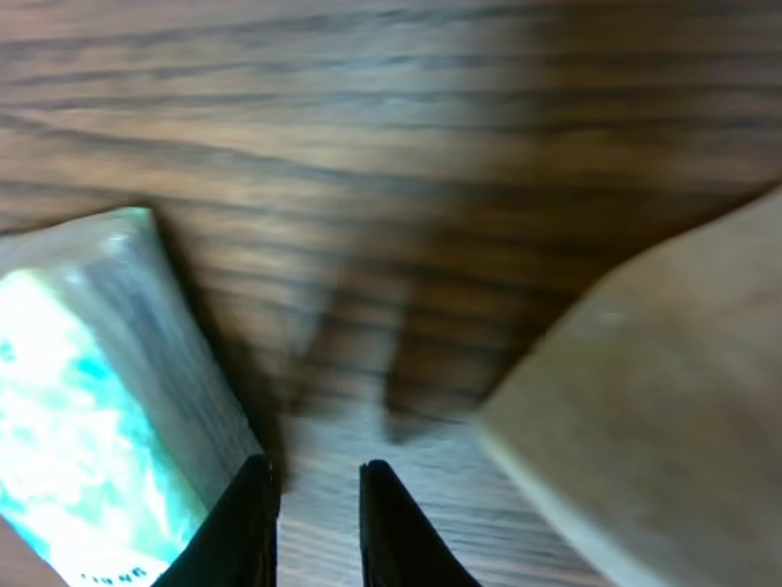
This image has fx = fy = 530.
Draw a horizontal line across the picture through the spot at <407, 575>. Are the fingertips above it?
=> Yes.
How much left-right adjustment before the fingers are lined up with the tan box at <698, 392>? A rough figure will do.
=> Right 2 in.
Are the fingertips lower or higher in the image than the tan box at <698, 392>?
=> Lower.
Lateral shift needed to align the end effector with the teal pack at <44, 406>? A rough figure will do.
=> Left 2 in.
